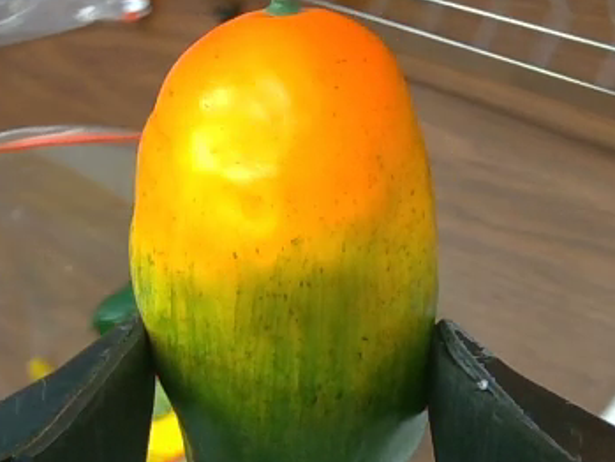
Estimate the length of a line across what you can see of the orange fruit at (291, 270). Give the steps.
Real size ~ 5.5 cm
Endpoints: (131, 276), (436, 265)
Apparent size = sqrt((436 - 131)**2 + (276 - 265)**2) = 305 px
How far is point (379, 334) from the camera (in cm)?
11.7
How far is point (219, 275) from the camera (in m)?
0.109
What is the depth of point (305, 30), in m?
0.109
